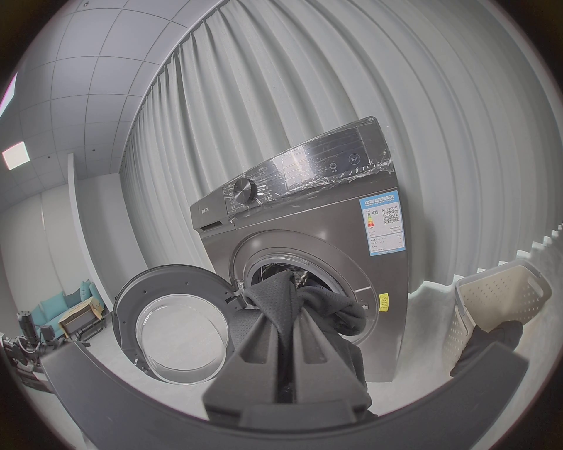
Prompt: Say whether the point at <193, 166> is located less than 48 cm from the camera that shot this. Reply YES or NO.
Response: NO.

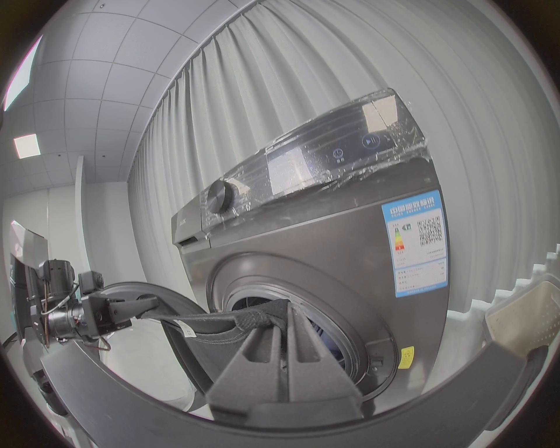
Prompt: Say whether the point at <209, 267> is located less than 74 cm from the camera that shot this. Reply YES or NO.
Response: YES.

